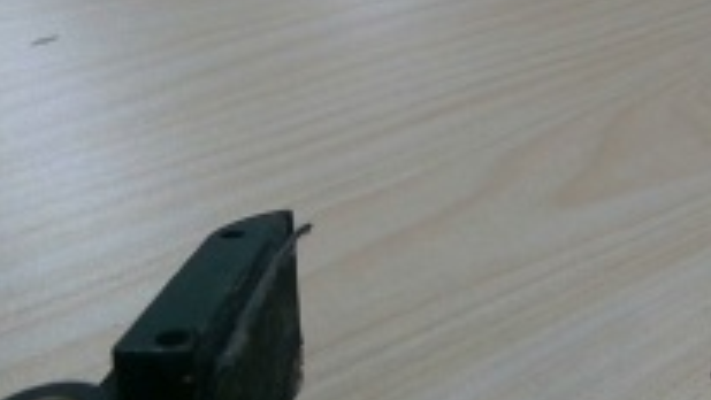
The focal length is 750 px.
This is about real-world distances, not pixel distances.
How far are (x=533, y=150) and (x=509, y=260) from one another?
4.8cm

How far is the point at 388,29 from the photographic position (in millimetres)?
276

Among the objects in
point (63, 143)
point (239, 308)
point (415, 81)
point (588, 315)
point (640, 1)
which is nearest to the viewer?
point (239, 308)

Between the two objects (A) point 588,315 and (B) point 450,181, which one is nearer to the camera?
(A) point 588,315

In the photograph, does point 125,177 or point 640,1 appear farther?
point 640,1

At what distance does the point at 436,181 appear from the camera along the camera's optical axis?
204 millimetres

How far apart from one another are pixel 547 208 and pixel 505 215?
11 millimetres

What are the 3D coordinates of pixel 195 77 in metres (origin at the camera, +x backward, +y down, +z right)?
(-0.252, -0.040, -0.051)

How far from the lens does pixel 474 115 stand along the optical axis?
0.751 ft

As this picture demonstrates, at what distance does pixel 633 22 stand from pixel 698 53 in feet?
0.10

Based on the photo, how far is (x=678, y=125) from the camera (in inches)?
8.67

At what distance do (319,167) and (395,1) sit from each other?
0.364 ft

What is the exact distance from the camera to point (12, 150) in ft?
0.73

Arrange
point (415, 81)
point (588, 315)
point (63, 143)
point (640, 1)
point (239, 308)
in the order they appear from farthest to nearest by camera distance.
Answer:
point (640, 1), point (415, 81), point (63, 143), point (588, 315), point (239, 308)

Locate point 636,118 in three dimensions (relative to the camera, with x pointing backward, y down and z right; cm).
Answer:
(-22.4, -2.5, 8.8)

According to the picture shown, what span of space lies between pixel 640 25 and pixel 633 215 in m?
0.12

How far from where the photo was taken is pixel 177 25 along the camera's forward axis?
282 mm

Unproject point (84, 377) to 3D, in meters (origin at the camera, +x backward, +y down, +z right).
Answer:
(-0.158, 0.036, -0.053)

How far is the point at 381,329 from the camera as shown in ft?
0.54

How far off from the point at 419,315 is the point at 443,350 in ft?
0.04

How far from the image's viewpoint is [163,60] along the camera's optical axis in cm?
26.2

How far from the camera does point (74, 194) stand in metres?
0.21

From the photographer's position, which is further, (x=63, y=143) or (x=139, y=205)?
(x=63, y=143)
